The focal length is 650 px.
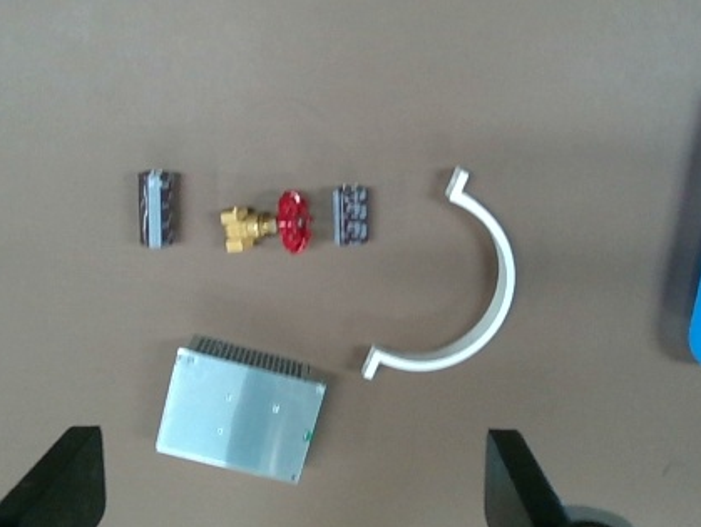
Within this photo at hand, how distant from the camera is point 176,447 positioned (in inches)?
22.50

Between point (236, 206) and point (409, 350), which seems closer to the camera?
point (236, 206)

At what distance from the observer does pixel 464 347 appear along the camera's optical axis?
57.6 cm

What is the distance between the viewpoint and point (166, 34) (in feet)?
1.70

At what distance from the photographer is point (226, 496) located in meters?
0.63

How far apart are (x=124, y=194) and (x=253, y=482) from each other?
0.966 ft

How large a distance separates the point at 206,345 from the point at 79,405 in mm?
138

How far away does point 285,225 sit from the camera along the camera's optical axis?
518 mm

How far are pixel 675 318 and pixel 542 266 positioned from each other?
0.13 m

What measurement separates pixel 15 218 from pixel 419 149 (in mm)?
354

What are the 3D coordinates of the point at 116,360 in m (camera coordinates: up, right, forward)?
(-0.088, -0.213, 0.589)

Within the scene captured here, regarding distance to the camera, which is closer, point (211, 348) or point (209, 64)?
point (209, 64)

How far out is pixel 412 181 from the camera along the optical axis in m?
0.56

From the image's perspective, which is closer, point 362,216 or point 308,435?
point 362,216

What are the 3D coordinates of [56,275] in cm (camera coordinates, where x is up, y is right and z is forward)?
(-1.0, -26.0, 56.6)

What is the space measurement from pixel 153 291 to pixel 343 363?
0.18 metres

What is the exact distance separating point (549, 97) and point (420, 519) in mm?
411

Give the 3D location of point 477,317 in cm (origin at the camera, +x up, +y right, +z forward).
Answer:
(-4.7, 11.4, 59.2)

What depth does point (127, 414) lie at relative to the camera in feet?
1.98

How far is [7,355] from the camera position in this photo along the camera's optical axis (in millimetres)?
583

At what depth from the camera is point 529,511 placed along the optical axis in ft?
0.39
